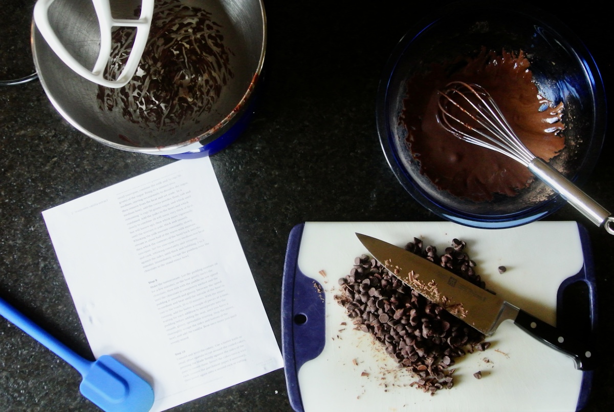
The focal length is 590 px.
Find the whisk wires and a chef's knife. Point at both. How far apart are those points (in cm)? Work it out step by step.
Whisk wires: pixel (479, 120), depth ~ 69.7 cm
Chef's knife: pixel (472, 299), depth ~ 71.1 cm
Difference in the image plane ~ 21.5 cm
Depth difference = 71.1 - 69.7 = 1.4 cm
Total distance = sqrt(difference in the image plane**2 + depth difference**2) = sqrt(21.5**2 + 1.4**2) = 21.5 cm
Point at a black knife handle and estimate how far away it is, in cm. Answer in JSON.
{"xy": [558, 340], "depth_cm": 71.3}
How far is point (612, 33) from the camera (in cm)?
74.5
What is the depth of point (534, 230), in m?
0.746
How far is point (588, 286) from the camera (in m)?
0.746
